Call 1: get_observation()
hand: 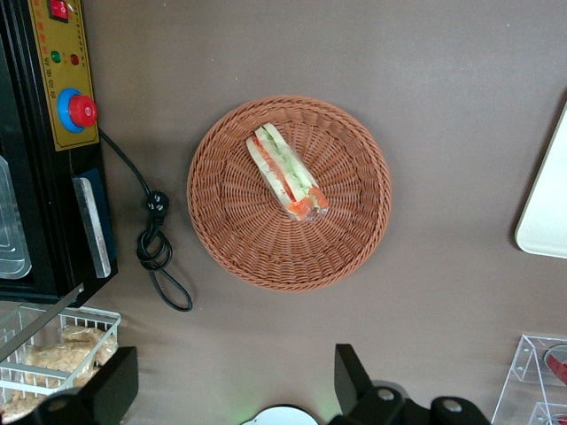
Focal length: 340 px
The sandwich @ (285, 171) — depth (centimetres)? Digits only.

44.2

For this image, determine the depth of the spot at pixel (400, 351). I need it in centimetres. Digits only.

62.5

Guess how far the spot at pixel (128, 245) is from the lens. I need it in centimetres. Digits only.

60.1

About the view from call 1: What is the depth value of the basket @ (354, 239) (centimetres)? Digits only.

53.0

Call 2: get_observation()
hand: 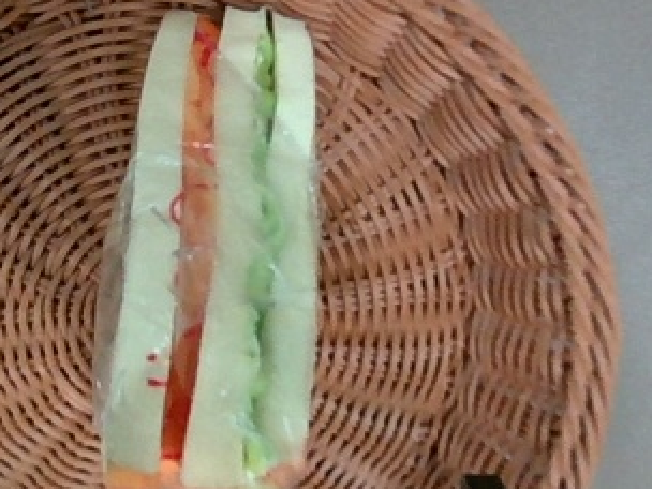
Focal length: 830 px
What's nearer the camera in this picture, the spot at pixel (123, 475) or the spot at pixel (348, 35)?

spot at pixel (123, 475)

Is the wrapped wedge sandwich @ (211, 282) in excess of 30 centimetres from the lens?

no

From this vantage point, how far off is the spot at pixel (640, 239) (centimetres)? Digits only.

30.1

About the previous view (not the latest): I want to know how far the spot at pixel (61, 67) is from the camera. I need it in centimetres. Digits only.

44.6

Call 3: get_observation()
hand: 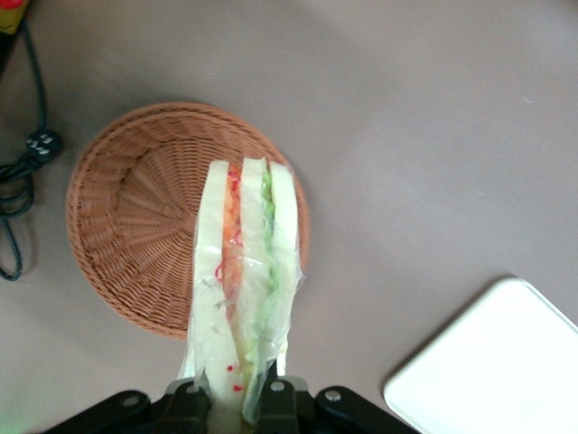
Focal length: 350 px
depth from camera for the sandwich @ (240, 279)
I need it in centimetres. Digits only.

14.1

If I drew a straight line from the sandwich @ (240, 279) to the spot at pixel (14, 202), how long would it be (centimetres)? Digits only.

48.4

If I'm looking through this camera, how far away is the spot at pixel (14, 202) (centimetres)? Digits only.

46.9

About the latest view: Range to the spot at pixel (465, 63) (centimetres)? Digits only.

41.8

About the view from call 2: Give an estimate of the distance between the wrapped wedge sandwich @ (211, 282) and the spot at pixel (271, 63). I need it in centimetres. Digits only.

8.0

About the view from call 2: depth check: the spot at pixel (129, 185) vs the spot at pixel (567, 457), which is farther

spot at pixel (567, 457)

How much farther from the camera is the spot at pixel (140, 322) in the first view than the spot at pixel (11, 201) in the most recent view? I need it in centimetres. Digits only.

18.9

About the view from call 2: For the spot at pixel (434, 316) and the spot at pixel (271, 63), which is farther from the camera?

spot at pixel (434, 316)

